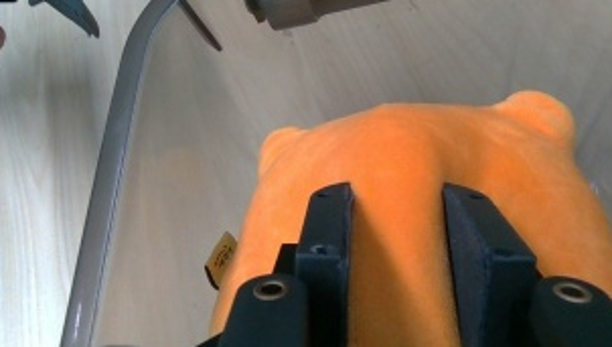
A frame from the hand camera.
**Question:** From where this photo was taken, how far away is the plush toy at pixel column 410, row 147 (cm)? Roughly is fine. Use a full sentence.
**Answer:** The z-distance from the camera to the plush toy at pixel column 410, row 147 is 11 cm.

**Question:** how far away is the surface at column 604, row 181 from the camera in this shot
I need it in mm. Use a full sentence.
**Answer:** The surface at column 604, row 181 appears at a camera distance of 198 mm.

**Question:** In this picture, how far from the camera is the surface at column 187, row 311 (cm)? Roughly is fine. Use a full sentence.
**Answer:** The surface at column 187, row 311 appears at a camera distance of 24 cm.

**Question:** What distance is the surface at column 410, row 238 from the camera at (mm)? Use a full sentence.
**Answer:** Seen from the camera, the surface at column 410, row 238 lies at a depth of 87 mm.

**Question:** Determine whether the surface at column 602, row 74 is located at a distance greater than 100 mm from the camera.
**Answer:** yep

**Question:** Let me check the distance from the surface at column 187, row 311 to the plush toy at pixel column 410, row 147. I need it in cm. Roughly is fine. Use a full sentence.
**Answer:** Measured in 3D, the distance from the surface at column 187, row 311 to the plush toy at pixel column 410, row 147 is 18 cm.

